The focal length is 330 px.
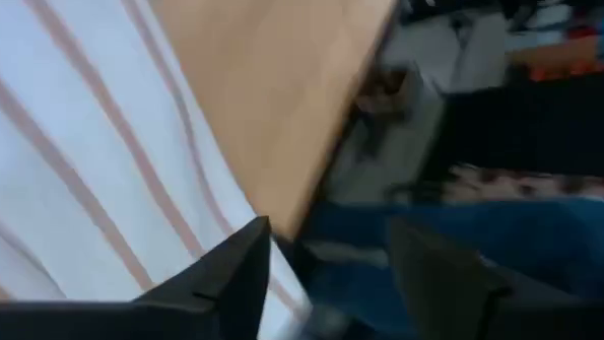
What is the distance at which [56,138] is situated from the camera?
0.458 feet

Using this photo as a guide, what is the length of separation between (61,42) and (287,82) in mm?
134

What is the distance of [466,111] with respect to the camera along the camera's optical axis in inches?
73.88

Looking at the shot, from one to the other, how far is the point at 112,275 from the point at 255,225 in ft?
0.358

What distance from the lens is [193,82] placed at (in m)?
0.184

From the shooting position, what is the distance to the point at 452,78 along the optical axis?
2382mm

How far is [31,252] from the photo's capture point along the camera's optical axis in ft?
0.444

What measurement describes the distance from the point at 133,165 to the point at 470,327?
0.158 meters

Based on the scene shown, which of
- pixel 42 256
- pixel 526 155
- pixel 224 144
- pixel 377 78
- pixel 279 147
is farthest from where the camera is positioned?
pixel 526 155

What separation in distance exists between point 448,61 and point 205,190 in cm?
257.6

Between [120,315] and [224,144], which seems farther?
[224,144]

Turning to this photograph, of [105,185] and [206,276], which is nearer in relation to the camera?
[206,276]

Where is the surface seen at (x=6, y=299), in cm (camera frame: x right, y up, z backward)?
(-12.2, -5.3, -13.1)

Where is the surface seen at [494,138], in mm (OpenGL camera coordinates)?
(949, 155, -1628)

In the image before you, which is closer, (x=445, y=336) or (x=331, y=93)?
(x=445, y=336)

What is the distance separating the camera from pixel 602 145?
124.3 cm

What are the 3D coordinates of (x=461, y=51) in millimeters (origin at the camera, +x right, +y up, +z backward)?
(1147, 856, -2387)

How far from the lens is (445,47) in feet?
7.673

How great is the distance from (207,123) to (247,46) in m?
0.058

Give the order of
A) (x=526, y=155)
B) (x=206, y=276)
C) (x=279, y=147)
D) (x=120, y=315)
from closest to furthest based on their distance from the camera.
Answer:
(x=120, y=315)
(x=206, y=276)
(x=279, y=147)
(x=526, y=155)

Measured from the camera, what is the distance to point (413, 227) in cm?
9.0

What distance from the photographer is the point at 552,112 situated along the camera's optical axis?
58.19 inches

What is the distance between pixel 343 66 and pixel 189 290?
0.828 feet
